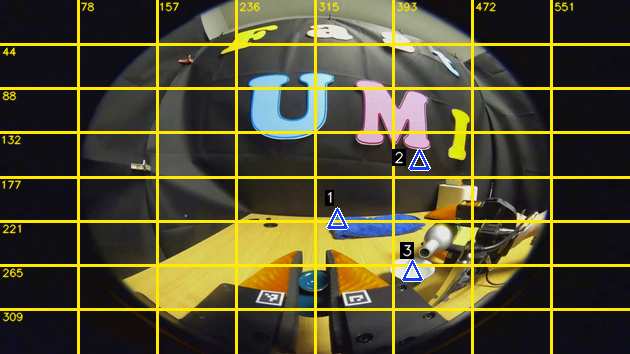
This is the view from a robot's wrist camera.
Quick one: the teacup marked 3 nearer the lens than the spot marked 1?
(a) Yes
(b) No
a
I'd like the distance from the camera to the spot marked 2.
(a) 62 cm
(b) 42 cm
a
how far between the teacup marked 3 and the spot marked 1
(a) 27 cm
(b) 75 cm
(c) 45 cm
c
